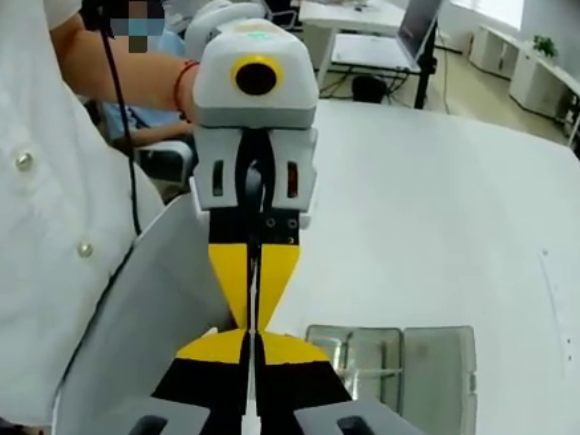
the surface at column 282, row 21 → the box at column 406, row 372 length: 353.6 cm.
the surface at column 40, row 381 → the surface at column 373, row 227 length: 48.0 cm.
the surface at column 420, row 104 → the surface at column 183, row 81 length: 90.8 cm.
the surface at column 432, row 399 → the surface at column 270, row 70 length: 37.2 cm.
